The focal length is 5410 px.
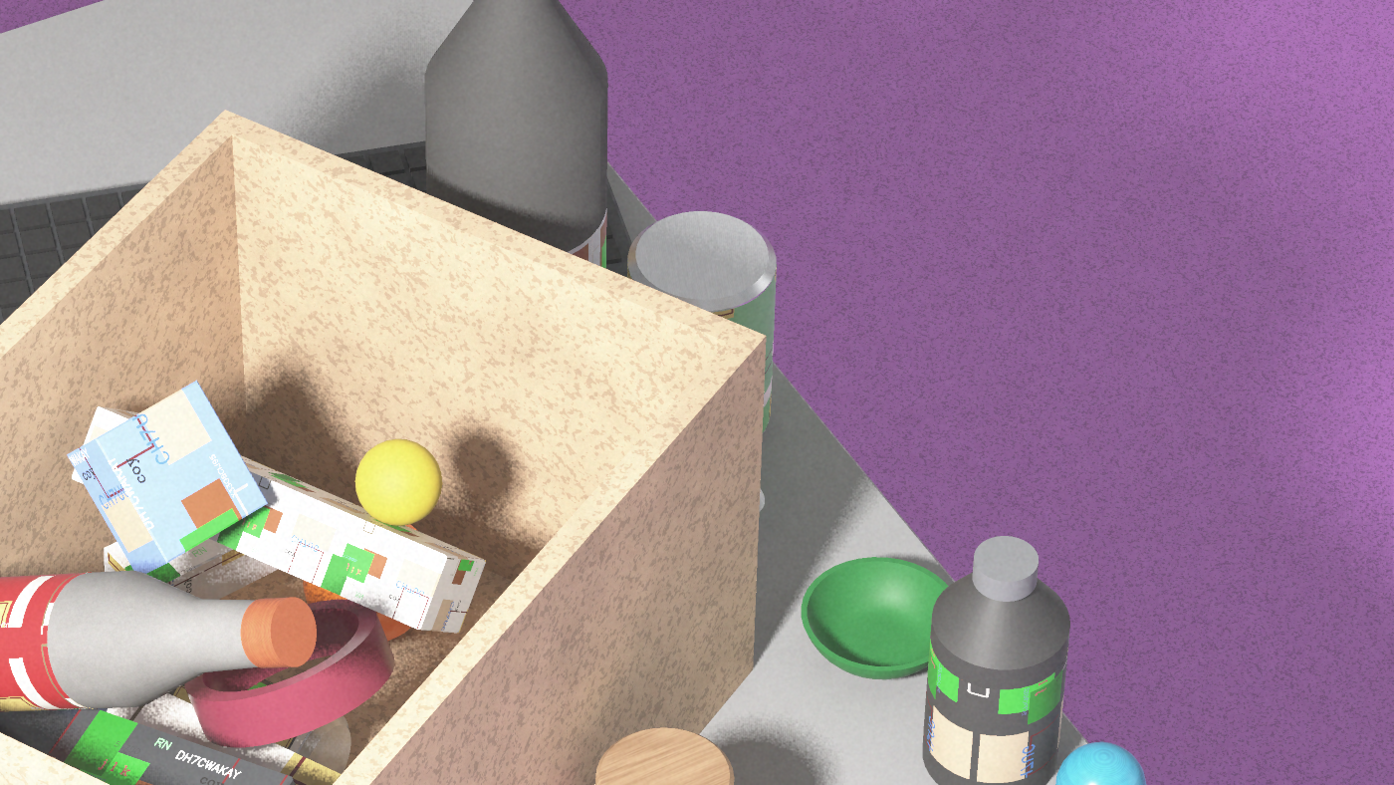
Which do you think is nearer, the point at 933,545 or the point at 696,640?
the point at 696,640

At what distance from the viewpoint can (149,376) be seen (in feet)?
8.50

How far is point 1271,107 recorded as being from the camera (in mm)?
3927

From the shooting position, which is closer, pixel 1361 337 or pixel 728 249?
pixel 728 249

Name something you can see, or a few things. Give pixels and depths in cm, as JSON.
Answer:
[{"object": "bowl", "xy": [872, 616], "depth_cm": 265.0}, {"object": "ball", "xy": [398, 482], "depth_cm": 246.0}]

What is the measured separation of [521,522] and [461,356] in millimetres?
100

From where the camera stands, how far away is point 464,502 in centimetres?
264.7

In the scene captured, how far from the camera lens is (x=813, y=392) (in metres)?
3.70

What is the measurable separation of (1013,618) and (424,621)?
274 mm

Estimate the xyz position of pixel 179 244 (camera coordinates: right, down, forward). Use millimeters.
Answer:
(-246, -70, 2568)

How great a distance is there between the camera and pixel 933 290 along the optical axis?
12.382 ft

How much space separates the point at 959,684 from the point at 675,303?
0.730 feet

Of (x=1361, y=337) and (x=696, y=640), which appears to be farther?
(x=1361, y=337)

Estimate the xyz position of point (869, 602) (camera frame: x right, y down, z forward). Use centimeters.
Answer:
(8.5, 10.3, 265.3)

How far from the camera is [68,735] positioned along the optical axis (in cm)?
239.1

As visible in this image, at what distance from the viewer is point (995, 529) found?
141.80 inches

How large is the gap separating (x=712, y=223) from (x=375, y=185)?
22.0 centimetres

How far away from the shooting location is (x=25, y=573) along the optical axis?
2555 millimetres
